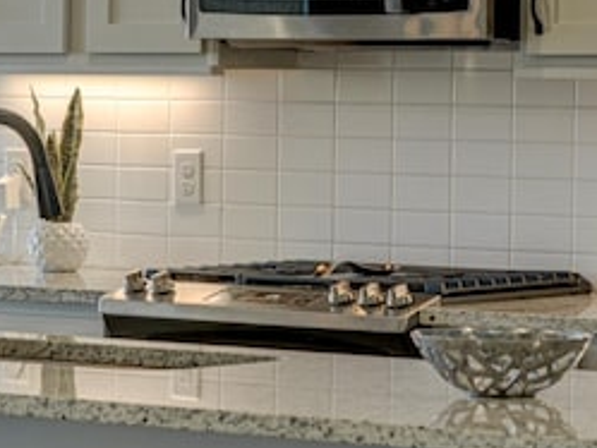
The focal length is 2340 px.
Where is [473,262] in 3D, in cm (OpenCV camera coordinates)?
(37, 8, 501)

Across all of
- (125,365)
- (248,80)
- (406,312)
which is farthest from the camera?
(248,80)

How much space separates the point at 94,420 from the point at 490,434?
0.52 m

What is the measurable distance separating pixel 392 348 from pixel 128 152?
1.25m

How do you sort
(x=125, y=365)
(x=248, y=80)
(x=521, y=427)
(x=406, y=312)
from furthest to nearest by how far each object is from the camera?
1. (x=248, y=80)
2. (x=406, y=312)
3. (x=125, y=365)
4. (x=521, y=427)

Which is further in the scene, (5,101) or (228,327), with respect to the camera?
(5,101)

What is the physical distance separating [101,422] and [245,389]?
0.19m

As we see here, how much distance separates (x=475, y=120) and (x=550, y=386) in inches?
81.7

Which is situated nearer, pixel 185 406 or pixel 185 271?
pixel 185 406

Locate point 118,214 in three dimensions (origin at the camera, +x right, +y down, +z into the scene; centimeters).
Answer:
(-42, -2, 540)

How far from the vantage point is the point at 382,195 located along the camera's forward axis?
5.10 m

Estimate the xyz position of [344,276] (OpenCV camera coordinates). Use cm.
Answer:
(9, 11, 474)

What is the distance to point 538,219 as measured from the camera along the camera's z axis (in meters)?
4.94

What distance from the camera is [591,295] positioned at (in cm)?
480

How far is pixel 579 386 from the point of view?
3.11 meters

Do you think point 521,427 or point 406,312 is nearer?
point 521,427

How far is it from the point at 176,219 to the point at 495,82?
0.84 meters

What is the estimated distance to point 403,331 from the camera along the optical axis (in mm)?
4314

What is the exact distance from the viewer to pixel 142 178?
5.37 metres

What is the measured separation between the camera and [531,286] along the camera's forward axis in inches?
184

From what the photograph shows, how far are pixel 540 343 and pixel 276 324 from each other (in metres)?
1.57

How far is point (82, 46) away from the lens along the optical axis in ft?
16.7

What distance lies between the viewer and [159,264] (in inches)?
211
